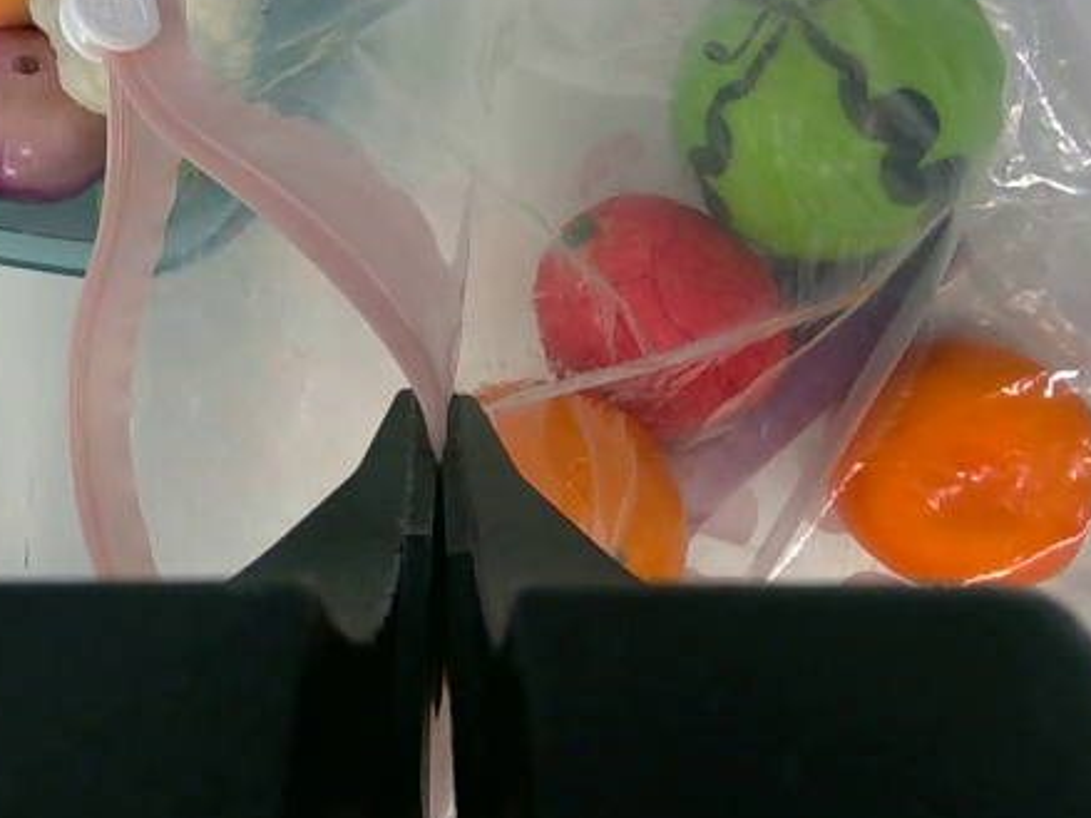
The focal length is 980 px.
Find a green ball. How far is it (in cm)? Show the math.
Pixel: (841, 78)
Endpoints: (674, 104), (1002, 104)
Span in pixels = 1002 - 674 = 328 px
Real span ~ 8.8 cm
Distance = focal length * real span / span in pixels = 980 * 8.8 / 328 = 26.3 cm
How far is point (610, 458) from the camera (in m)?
0.256
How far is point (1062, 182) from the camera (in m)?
0.301
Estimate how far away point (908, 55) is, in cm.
25.2
